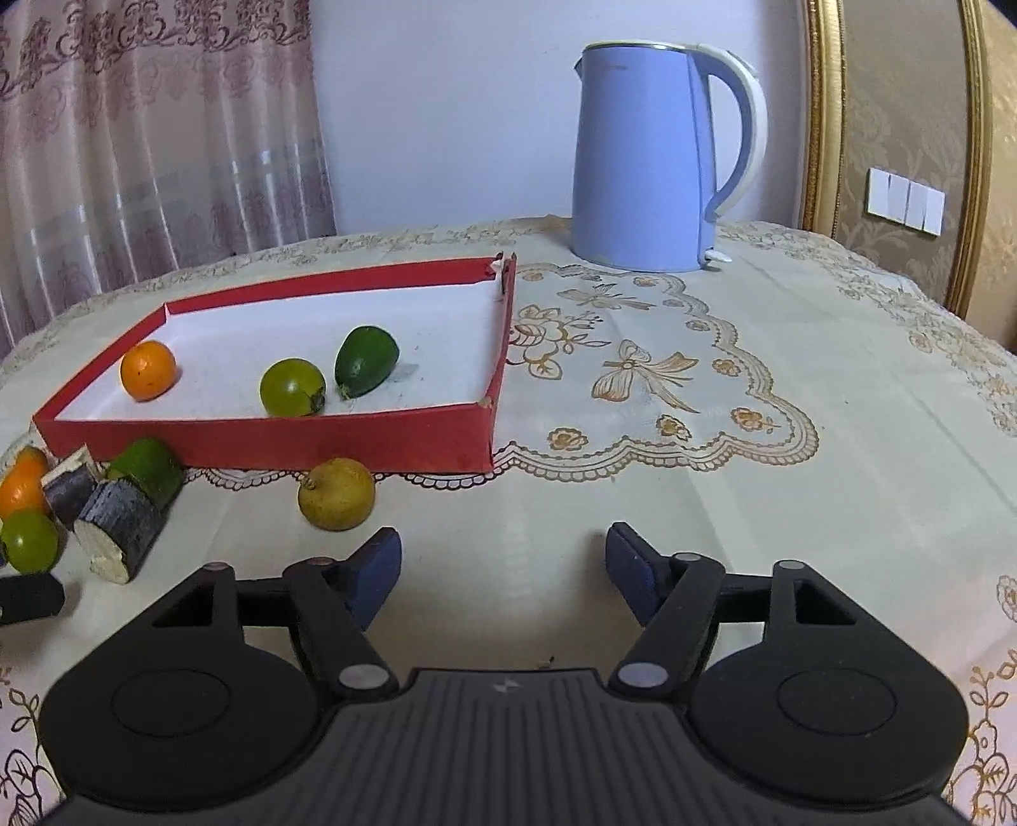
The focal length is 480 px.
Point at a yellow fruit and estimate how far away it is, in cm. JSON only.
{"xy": [337, 494], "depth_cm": 16.5}
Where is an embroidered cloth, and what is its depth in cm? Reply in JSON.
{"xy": [668, 394], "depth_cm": 24.2}
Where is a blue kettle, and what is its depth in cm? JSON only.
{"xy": [649, 159], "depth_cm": 36.7}
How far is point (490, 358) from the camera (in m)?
0.272
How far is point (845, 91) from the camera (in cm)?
51.0
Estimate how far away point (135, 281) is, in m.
0.829
